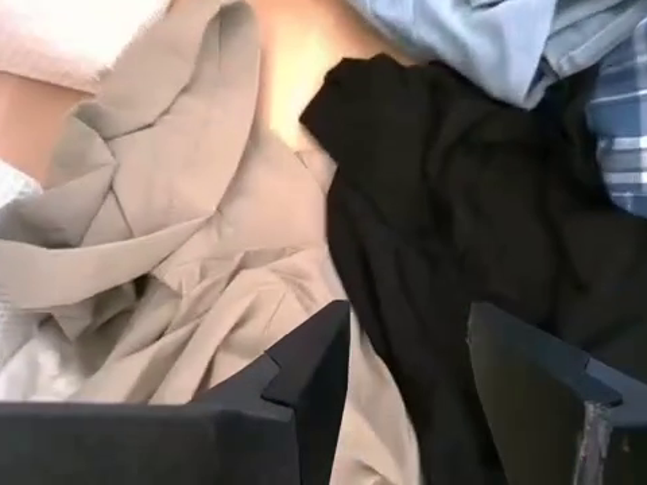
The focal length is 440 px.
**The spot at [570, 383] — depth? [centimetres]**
6.1 centimetres.

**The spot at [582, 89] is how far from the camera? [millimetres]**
249 millimetres.

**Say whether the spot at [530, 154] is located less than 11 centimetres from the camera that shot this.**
No.

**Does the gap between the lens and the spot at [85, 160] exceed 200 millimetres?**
Yes.

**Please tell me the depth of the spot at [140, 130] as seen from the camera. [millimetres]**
266 millimetres.

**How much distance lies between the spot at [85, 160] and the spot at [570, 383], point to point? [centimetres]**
25.4 centimetres.

